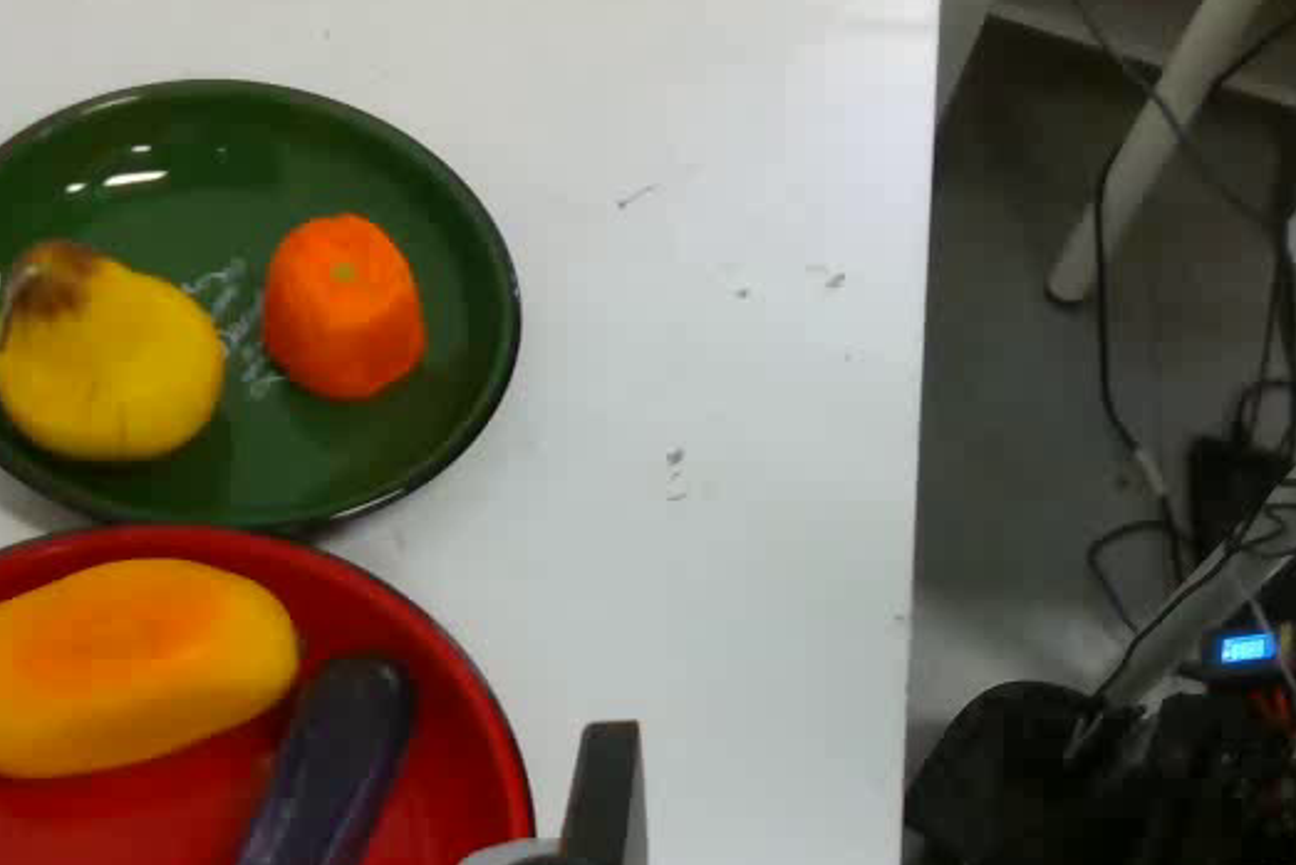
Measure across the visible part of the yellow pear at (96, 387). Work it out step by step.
Physical size ≈ 7.0 cm
Endpoints: (74, 456), (135, 273)
Size in the image = √((135 - 74)² + (456 - 273)²) = 193 px
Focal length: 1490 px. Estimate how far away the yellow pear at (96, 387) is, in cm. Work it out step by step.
Distance = focal length · physical size / size in the image = 1490 · 7.0 / 193 = 54.0 cm
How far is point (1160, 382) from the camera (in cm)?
149.4
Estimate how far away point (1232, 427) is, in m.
1.487
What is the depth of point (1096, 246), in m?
1.467
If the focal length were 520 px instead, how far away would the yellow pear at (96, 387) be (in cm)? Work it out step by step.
Distance = focal length · physical size / size in the image = 520 · 7.0 / 193 = 18.9 cm
